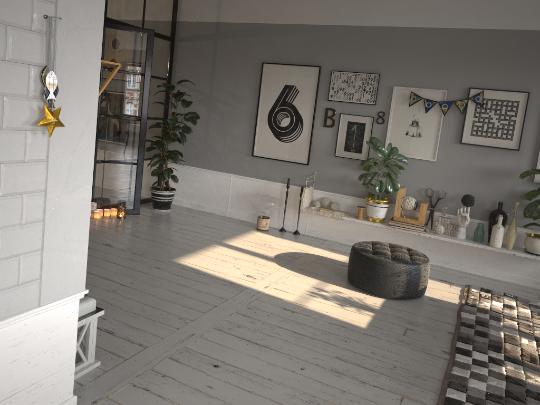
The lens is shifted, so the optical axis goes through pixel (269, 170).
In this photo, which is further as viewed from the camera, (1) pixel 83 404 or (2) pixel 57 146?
(1) pixel 83 404

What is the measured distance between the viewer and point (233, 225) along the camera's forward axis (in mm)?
6011

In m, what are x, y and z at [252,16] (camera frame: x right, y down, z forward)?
(-0.23, -2.03, 6.13)

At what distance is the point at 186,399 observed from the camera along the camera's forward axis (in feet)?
7.76

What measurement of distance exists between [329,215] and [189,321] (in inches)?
105

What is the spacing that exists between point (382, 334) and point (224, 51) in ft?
14.2

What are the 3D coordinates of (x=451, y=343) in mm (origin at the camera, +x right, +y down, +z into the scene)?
(1301, 1235, 3342)

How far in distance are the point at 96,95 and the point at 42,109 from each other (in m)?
0.27

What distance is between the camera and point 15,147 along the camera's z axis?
1689 millimetres

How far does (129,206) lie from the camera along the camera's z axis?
5.90 metres

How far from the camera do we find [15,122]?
5.50 ft

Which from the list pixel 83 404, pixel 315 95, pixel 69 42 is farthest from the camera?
pixel 315 95

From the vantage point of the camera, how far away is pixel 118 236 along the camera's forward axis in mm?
4969

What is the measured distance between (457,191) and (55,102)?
14.6 feet

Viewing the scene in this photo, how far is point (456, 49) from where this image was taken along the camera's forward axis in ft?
16.7

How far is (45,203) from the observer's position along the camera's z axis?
1.85m

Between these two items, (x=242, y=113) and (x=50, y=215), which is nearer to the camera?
(x=50, y=215)

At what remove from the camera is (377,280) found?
13.3 feet

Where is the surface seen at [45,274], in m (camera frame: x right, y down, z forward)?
(-0.91, 0.42, 1.90)

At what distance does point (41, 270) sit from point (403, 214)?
4326 mm

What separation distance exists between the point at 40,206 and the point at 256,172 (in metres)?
4.48

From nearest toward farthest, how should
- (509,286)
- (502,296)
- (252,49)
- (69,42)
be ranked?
(69,42) → (502,296) → (509,286) → (252,49)

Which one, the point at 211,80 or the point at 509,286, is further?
the point at 211,80
